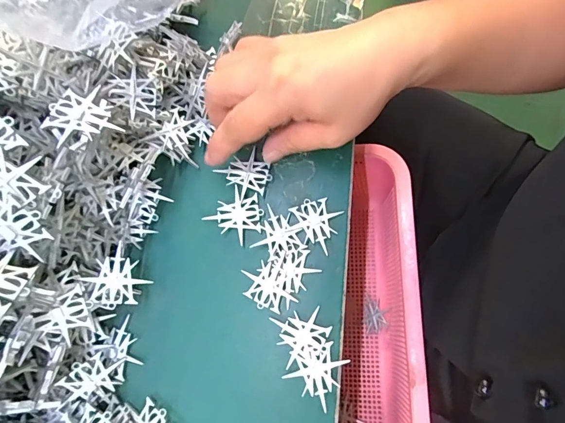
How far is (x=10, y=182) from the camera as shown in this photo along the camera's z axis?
200 mm

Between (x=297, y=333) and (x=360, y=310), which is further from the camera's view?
(x=360, y=310)

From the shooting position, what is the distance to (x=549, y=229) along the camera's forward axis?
17.8 centimetres

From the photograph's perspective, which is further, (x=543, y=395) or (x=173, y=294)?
(x=173, y=294)

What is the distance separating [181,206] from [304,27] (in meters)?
0.170

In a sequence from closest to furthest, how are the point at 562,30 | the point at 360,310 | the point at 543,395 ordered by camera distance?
1. the point at 543,395
2. the point at 562,30
3. the point at 360,310

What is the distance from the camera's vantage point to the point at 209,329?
0.263 m

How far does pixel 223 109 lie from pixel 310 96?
0.201ft

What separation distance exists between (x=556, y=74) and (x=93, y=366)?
379mm

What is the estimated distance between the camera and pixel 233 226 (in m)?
0.268

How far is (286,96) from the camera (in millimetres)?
209

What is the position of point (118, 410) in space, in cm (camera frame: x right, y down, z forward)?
(-10.2, 12.5, 24.7)

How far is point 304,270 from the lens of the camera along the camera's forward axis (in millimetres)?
257

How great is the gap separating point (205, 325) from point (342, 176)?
14.1 centimetres

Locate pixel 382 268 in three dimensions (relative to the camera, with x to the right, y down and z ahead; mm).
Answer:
(105, 60, 387)

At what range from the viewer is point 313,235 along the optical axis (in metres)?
0.258

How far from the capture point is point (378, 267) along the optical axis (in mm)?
390

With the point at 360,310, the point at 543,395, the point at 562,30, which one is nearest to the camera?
the point at 543,395

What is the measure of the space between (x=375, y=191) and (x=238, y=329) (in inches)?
8.51

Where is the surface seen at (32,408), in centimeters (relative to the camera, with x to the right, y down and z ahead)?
(-13.9, 11.1, 22.5)

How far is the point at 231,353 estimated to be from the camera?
25.6 centimetres

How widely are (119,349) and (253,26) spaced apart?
259mm

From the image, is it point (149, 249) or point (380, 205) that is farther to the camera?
point (380, 205)
